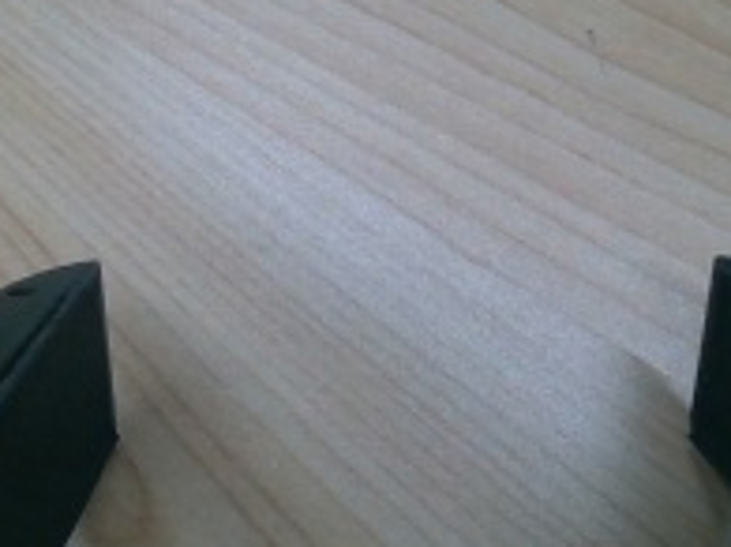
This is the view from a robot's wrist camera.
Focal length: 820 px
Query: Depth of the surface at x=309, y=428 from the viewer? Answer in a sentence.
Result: The depth of the surface at x=309, y=428 is 10.4 cm.
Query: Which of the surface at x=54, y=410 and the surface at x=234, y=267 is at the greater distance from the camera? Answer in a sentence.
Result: Between the surface at x=234, y=267 and the surface at x=54, y=410, the one that lies farther from the camera is the surface at x=234, y=267.
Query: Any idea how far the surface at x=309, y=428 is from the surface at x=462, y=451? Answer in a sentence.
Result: A string stretched from the surface at x=309, y=428 to the surface at x=462, y=451 would measure 1.9 cm.
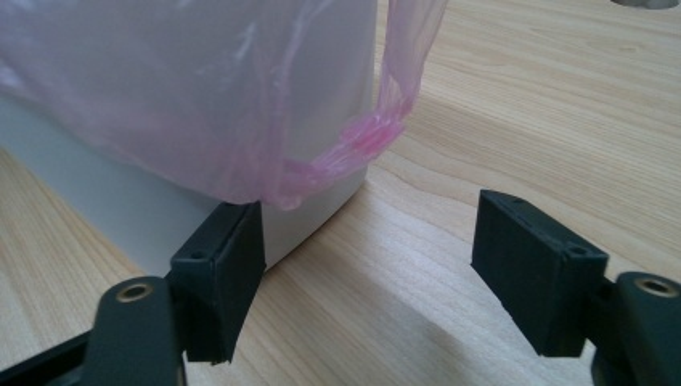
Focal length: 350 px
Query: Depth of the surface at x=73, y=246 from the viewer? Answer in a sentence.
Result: The depth of the surface at x=73, y=246 is 15.3 cm.
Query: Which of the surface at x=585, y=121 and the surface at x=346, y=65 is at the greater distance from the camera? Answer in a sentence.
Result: Between the surface at x=346, y=65 and the surface at x=585, y=121, the one that lies farther from the camera is the surface at x=585, y=121.
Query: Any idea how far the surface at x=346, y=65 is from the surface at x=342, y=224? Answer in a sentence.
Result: A string stretched from the surface at x=346, y=65 to the surface at x=342, y=224 would measure 7.4 cm.
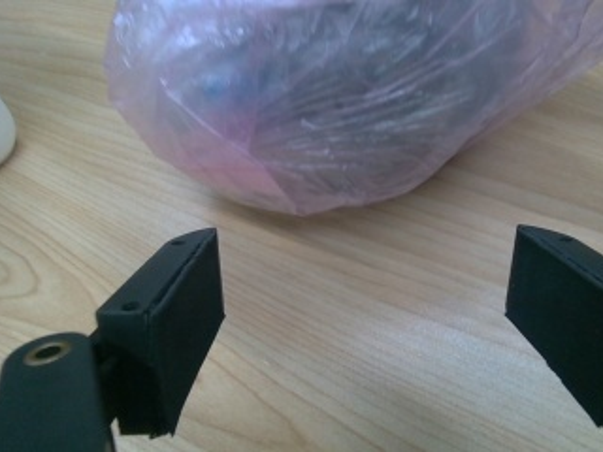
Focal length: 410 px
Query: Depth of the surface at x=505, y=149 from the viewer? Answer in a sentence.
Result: The depth of the surface at x=505, y=149 is 18.5 cm.
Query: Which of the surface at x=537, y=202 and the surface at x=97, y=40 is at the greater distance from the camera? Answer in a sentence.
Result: Between the surface at x=97, y=40 and the surface at x=537, y=202, the one that lies farther from the camera is the surface at x=97, y=40.
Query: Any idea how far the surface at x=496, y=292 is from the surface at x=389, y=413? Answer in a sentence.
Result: A string stretched from the surface at x=496, y=292 to the surface at x=389, y=413 would measure 5.9 cm.
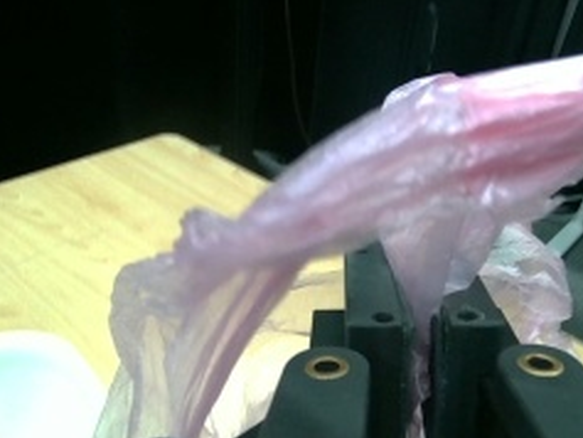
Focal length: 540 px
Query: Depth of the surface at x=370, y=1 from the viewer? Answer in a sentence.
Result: The depth of the surface at x=370, y=1 is 158.9 cm.
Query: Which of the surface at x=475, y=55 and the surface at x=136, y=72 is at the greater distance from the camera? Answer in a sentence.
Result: Between the surface at x=136, y=72 and the surface at x=475, y=55, the one that lies farther from the camera is the surface at x=475, y=55.
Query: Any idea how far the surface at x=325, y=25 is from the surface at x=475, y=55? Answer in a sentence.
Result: A string stretched from the surface at x=325, y=25 to the surface at x=475, y=55 would measure 71.3 cm.
